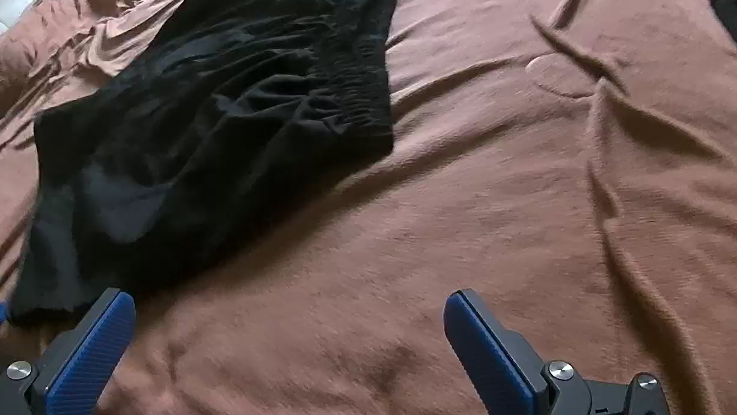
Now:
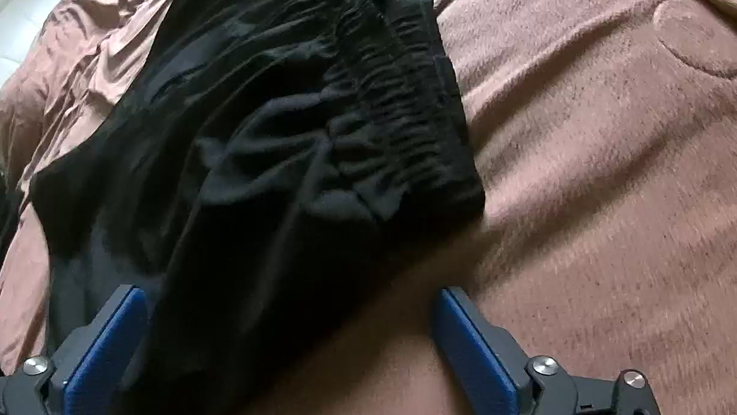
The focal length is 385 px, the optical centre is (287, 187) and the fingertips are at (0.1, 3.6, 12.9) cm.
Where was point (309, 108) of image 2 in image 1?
[299, 82]
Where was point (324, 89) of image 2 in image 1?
[308, 75]
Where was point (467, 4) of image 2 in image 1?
[408, 45]
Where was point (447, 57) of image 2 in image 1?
[386, 71]
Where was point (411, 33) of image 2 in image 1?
[368, 54]
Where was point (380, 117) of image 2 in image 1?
[341, 92]
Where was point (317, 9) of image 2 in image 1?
[310, 31]
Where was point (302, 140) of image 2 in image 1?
[292, 97]
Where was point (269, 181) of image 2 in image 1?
[271, 112]
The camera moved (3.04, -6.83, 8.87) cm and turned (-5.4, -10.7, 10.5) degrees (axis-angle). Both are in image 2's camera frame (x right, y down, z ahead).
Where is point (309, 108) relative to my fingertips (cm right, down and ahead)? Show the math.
In image 1: (299, 82)
Lens distortion: small
Corrected for the turn = (299, 82) rotated by (5.4, 10.7, -10.5) degrees = (349, 32)
Parallax in y = 32 − 108 = -76 px
Pixels from centre = 32 − 187 = -155 px
Depth = (focal length × move down − pixels from centre × move ahead) ÷ parallax = (385 × (-6.83) − (-155) × 8.87) ÷ (-76) = (-2629.55 − (-1374.85)) ÷ (-76) = -1254.7 ÷ (-76) = 16.5 cm
Right of the camera = (x − centre x) × depth ÷ focal length = (309 − 287) × 16.5 ÷ 385 = 0.9 cm
Down from the camera = (y − centre y) × depth ÷ focal length = (108 − 187) × 16.5 ÷ 385 = -3.4 cm
From the fingertips = (right, down, depth) − fingertips = (0.9, -3.4, 16.5) − (0.1, 3.6, 12.9) = (0.8, -7.0, 3.6) cm
Would closing now pinch that exact spot? no
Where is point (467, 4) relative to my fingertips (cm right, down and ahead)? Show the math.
In image 1: (408, 45)
Lens distortion: too large to triangulate
Depth by eye ≈ 16.6 cm
Right of the camera ≈ 9.3 cm
Down from the camera ≈ -9.5 cm
From the fingertips = (right, down, depth) − fingertips = (9.3, -9.5, 16.6) − (0.1, 3.6, 12.9) = (9.2, -13.1, 3.7) cm
Would closing now pinch that exact spot? no
